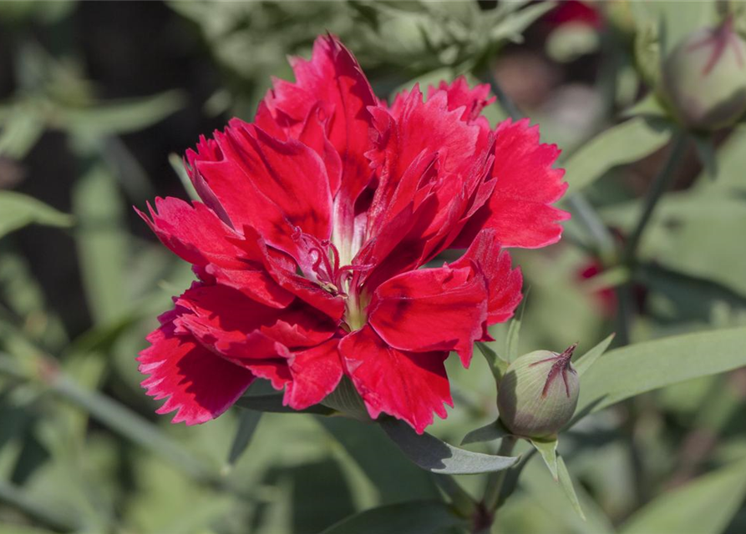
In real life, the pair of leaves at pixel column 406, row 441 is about three centimetres long.
